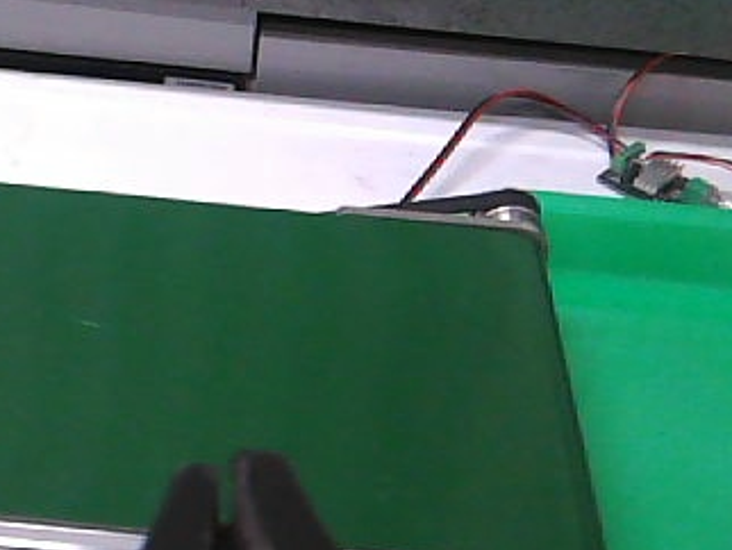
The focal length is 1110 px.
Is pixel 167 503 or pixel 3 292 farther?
pixel 3 292

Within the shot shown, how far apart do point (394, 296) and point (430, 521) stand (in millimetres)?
89

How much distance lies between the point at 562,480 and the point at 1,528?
0.527ft

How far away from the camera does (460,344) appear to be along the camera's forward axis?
0.370 meters

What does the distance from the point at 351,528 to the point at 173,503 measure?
220 millimetres

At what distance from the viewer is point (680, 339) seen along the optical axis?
478 millimetres

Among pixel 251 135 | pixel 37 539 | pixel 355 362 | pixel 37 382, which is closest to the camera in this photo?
pixel 37 539

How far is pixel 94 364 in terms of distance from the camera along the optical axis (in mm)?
344

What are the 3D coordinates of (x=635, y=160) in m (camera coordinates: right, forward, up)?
(0.126, 0.545, 0.055)

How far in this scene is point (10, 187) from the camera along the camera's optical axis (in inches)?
15.62

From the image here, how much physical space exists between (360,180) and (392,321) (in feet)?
0.539

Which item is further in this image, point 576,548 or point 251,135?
point 251,135

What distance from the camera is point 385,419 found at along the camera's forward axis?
344mm

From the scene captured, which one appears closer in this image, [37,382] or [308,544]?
[308,544]

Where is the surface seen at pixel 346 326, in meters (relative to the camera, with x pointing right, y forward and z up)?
(-0.006, 0.371, -0.017)

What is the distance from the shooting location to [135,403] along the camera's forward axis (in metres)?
0.336

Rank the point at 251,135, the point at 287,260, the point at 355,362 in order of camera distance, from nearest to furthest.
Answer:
1. the point at 355,362
2. the point at 287,260
3. the point at 251,135

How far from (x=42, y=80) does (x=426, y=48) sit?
0.196m

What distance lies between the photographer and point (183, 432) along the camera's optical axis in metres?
0.331

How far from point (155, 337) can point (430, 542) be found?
0.109 m

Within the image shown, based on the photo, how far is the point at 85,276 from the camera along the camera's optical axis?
37.1 centimetres

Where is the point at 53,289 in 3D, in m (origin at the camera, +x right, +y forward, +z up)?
(-0.105, 0.364, -0.005)

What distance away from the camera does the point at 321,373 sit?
355mm
